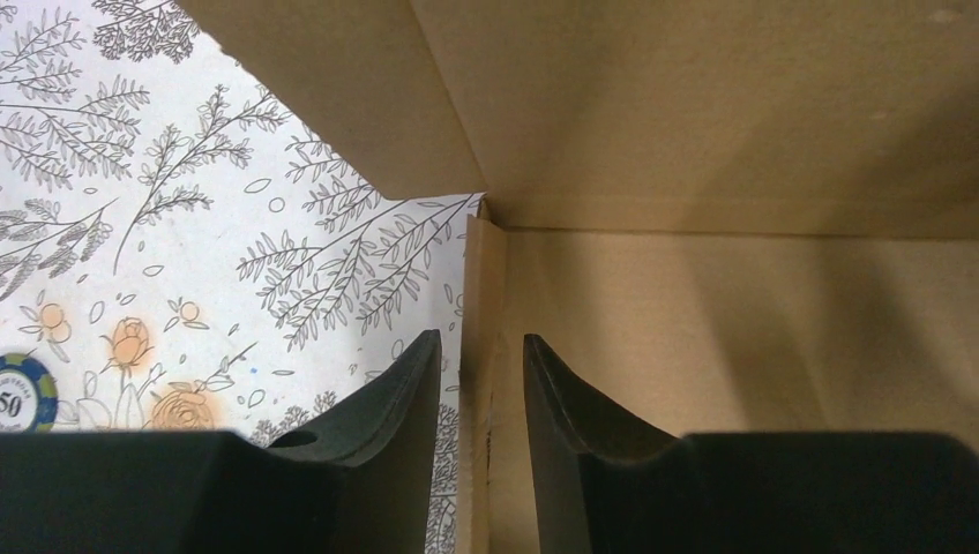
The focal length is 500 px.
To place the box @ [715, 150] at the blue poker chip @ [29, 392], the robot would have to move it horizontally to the left in the image.
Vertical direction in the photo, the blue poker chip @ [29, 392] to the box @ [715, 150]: up.
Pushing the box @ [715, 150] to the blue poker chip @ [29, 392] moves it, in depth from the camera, farther
